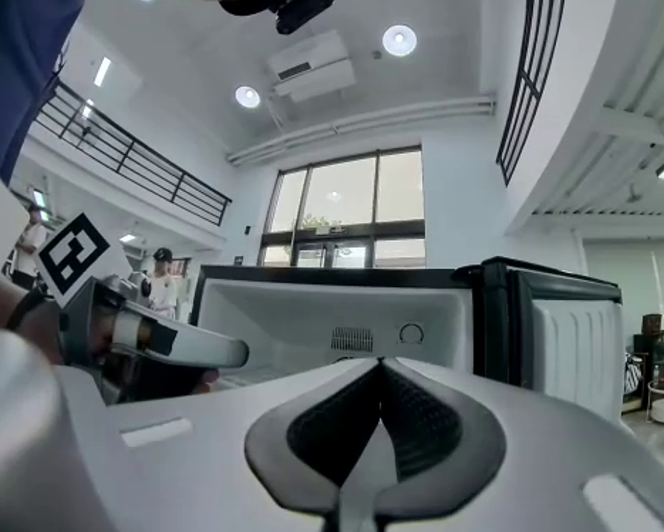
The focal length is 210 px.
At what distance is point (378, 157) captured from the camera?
3.956 metres

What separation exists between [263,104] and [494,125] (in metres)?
4.608

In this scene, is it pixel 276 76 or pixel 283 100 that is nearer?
pixel 276 76

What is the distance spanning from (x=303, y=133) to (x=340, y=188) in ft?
4.597

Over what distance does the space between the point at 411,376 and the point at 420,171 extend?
13.343ft

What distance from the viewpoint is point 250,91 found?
3.476m

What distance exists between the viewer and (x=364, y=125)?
352.9cm

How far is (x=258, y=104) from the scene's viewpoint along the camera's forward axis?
3.785 meters

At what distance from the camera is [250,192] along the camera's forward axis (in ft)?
16.588

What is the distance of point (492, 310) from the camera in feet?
0.496

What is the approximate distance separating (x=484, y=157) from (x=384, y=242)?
86.93 inches

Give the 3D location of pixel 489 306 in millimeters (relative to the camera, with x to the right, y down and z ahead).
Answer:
(136, 38, 155)

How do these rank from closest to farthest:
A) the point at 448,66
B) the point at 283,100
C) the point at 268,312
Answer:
the point at 268,312, the point at 448,66, the point at 283,100

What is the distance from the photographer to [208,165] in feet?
14.977

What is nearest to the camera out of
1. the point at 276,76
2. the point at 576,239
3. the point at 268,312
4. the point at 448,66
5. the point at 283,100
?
the point at 268,312

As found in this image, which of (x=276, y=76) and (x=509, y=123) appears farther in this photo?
(x=276, y=76)

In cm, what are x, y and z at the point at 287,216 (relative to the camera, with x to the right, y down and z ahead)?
(-97.5, -105.2, 466.4)

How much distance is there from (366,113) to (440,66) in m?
1.581

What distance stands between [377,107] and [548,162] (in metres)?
3.352

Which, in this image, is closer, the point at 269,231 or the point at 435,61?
the point at 435,61

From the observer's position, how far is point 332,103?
3.737m

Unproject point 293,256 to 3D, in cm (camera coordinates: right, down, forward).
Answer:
(-76.5, -18.0, 433.0)

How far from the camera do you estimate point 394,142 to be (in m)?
3.741
